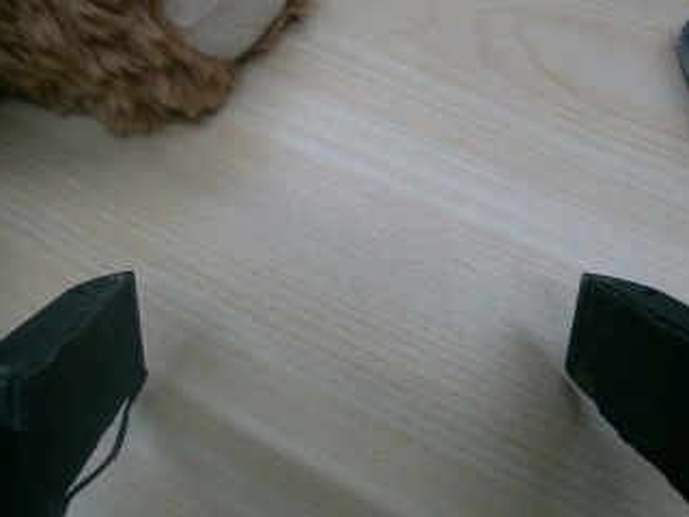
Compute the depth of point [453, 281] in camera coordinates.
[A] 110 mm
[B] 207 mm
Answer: A
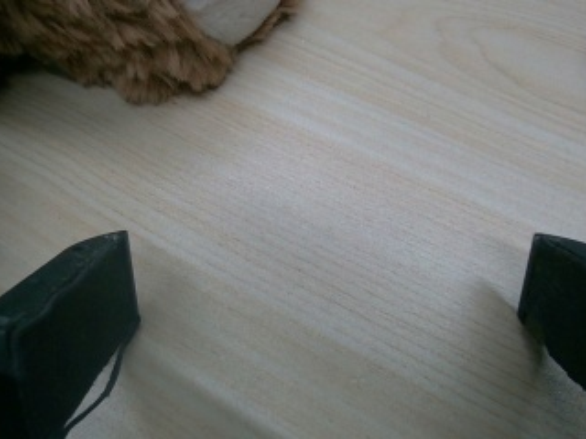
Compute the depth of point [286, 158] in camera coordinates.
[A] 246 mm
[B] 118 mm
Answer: B
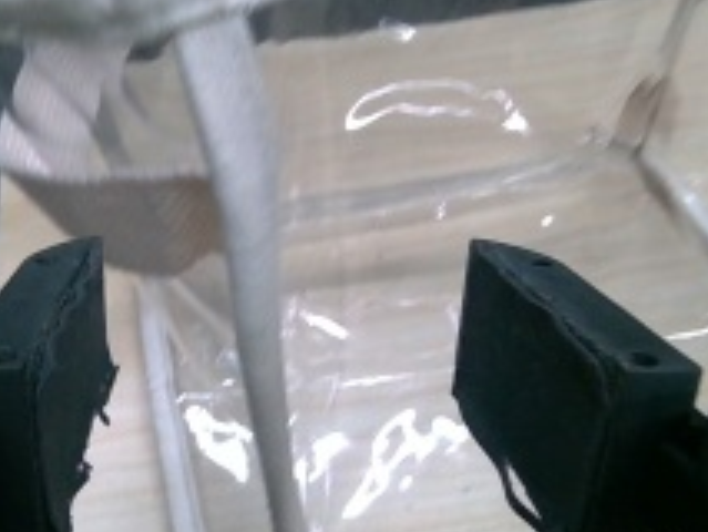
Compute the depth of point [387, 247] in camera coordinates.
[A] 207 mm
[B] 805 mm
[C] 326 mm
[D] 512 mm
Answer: C
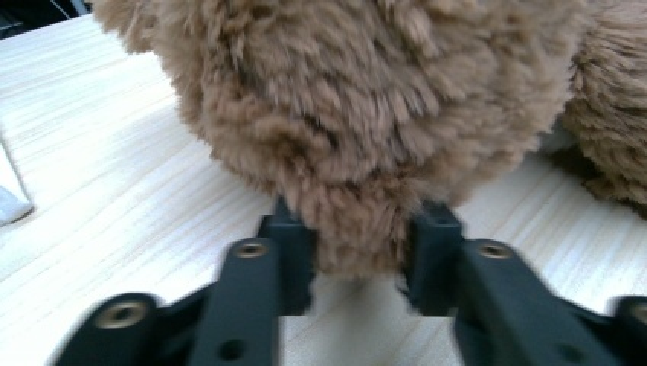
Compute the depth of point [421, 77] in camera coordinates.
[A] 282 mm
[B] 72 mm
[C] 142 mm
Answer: B
